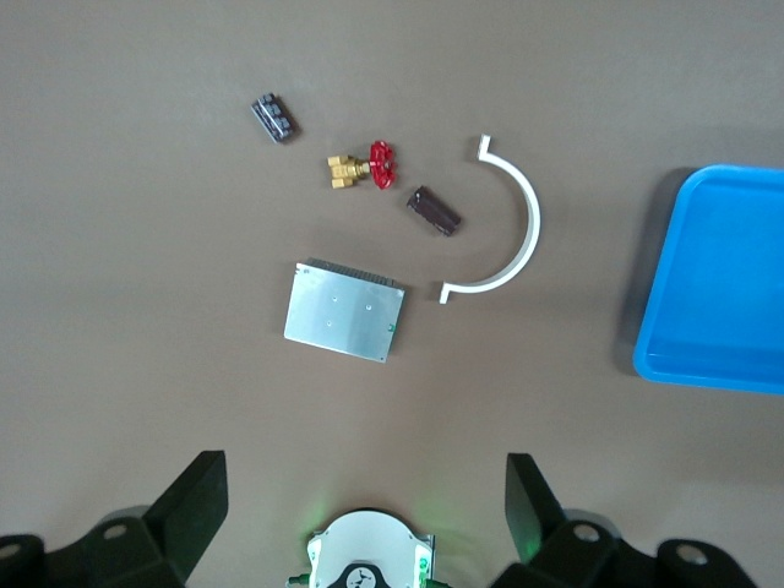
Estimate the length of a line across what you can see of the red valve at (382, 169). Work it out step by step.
True span ≈ 5.1 cm
Edges: (382, 141), (382, 189)
Span in pixels = 189 − 141 = 48 px
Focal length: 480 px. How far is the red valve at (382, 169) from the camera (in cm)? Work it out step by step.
Depth = focal length × true span / span in pixels = 480 × 5.1 / 48 = 51.0 cm
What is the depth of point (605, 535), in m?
0.103
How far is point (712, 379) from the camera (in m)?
0.586
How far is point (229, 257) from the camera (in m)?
0.595
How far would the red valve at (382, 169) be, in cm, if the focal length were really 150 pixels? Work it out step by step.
Depth = focal length × true span / span in pixels = 150 × 5.1 / 48 = 15.9 cm
